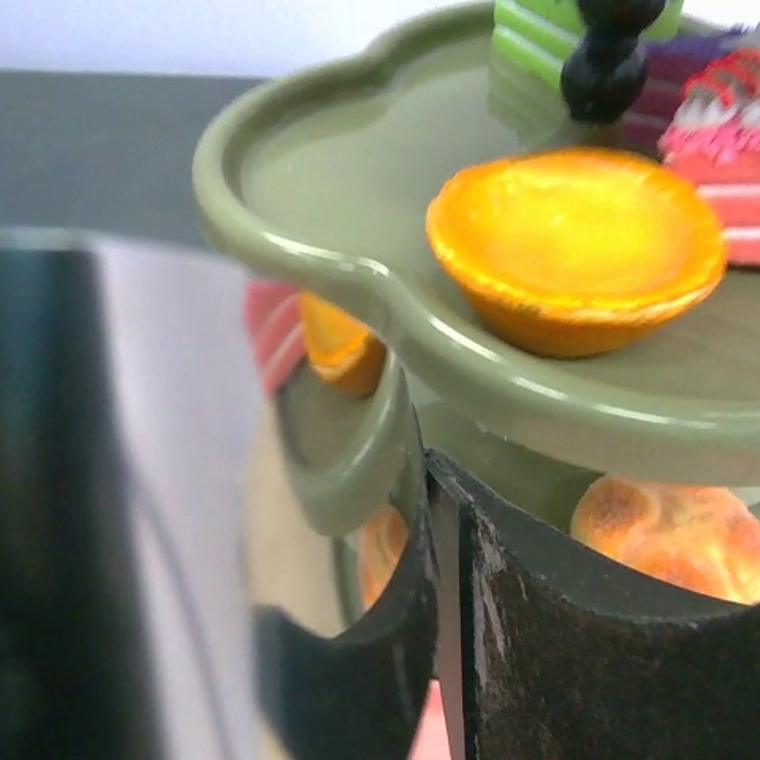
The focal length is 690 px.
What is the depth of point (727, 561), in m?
0.224
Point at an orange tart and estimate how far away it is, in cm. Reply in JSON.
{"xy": [575, 233], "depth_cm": 15.8}
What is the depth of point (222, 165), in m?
0.214
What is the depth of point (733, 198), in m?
0.160
